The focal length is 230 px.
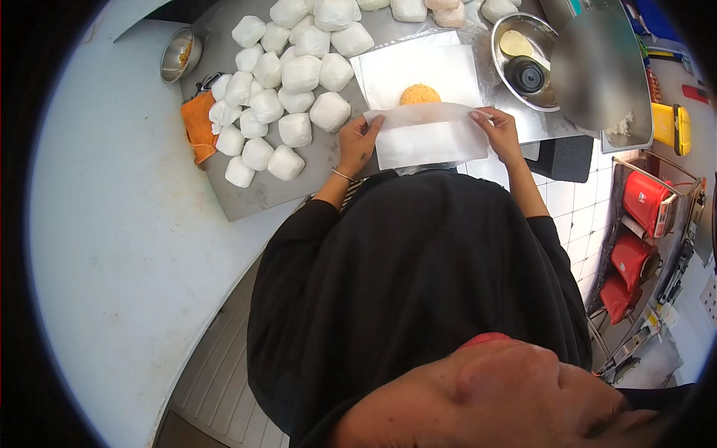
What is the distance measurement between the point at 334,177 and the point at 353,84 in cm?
21.3

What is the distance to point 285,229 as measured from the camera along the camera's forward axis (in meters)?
0.384

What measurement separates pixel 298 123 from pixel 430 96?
0.283 meters

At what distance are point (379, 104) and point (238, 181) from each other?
1.338ft

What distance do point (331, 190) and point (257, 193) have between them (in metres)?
0.287

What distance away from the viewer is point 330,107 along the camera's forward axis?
1.378ft

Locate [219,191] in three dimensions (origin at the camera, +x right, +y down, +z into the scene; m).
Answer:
(-0.505, -0.096, 0.566)

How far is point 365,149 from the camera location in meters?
0.419

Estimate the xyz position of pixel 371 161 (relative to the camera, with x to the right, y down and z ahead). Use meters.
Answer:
(-0.029, -0.133, 0.495)

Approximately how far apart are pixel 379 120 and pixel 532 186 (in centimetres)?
32.4

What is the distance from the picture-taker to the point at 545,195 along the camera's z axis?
132.0cm

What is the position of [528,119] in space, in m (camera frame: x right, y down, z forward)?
(0.359, -0.256, 0.446)

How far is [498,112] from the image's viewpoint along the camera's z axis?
14.13 inches

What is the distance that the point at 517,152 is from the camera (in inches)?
14.64

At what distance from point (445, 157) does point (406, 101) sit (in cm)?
15.5

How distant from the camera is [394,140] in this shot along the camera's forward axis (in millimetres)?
480

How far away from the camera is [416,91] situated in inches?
15.78

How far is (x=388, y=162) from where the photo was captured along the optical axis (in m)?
0.497
